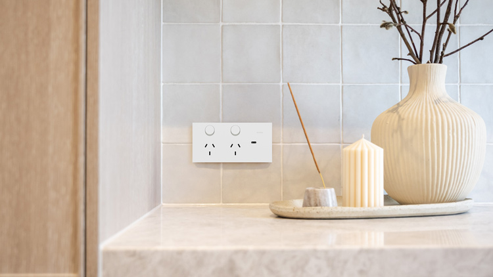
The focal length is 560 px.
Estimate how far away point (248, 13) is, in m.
1.01
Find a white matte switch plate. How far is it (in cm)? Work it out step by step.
Pixel: (232, 142)
Edges: (192, 142), (271, 143)
Size in the image = √((271 - 192)² + (143 - 142)²) = 79 px
Physical size ≈ 13.8 cm
Depth = focal length × physical size / size in the image = 560 × 13.8 / 79 = 97.8 cm
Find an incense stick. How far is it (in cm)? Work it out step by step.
Pixel: (306, 135)
Edges: (288, 83), (325, 186)
Size in the image = √((325 - 288)² + (186 - 83)²) = 109 px
Physical size ≈ 18.7 cm
Depth = focal length × physical size / size in the image = 560 × 18.7 / 109 = 96.1 cm
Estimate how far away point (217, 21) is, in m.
1.01
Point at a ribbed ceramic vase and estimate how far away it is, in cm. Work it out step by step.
Pixel: (429, 142)
Edges: (424, 65), (434, 201)
Size in the image = √((434 - 424)² + (201 - 65)²) = 136 px
Physical size ≈ 20.7 cm
Depth = focal length × physical size / size in the image = 560 × 20.7 / 136 = 85.2 cm
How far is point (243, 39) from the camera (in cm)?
100.6
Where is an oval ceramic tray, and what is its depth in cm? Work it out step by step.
Pixel: (367, 213)
Edges: (273, 211), (472, 207)
Size in the image = √((472 - 273)² + (211 - 207)²) = 199 px
Physical size ≈ 28.3 cm
Depth = focal length × physical size / size in the image = 560 × 28.3 / 199 = 79.6 cm
